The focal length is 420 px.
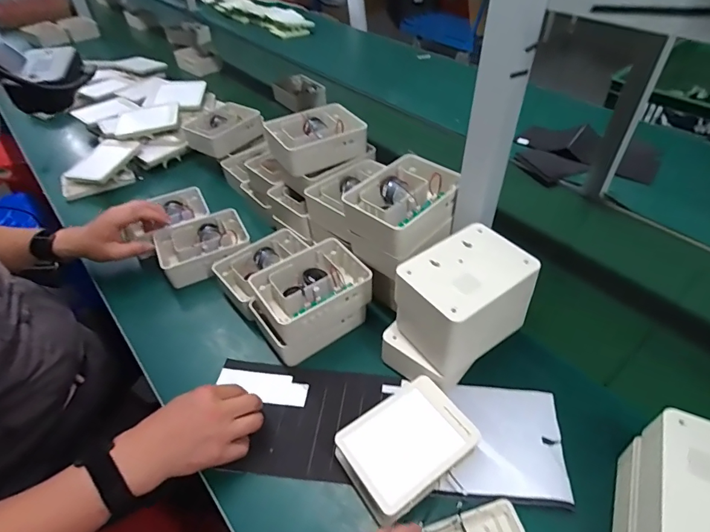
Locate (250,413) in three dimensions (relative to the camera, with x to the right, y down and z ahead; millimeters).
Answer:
(-119, 169, 486)

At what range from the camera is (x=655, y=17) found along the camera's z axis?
12.73 inches

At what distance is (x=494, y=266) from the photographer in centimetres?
45.9

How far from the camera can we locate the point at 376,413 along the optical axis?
1.565ft

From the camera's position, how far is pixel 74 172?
88.9cm

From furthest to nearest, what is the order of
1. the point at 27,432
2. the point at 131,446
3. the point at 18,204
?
the point at 18,204 → the point at 27,432 → the point at 131,446

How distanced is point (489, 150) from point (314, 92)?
862 millimetres

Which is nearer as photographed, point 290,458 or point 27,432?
point 290,458

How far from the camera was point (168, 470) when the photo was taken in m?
0.440

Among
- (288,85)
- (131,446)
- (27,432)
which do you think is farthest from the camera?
(288,85)

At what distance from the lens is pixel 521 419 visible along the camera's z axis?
0.503 metres

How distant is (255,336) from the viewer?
636mm

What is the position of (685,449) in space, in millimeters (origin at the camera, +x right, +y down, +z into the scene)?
(300, 166, 363)

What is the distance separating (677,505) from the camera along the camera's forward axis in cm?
33.3

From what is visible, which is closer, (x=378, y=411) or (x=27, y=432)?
(x=378, y=411)

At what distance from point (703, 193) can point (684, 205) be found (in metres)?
0.058

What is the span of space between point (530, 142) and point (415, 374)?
0.720 m

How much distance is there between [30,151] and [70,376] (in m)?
0.873

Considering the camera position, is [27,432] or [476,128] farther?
[27,432]

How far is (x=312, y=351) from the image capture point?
0.595m

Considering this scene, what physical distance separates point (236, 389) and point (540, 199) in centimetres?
76.9

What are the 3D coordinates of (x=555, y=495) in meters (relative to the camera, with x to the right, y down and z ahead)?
(0.214, 0.244, 0.432)

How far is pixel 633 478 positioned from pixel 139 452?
496 millimetres
